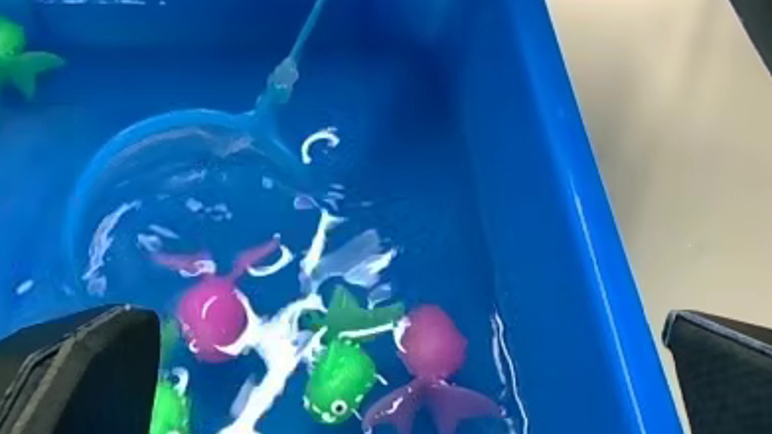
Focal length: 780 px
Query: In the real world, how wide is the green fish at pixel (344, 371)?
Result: around 1.4cm
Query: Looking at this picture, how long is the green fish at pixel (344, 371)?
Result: around 2.1cm
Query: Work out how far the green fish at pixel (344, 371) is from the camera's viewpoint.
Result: around 19.3cm
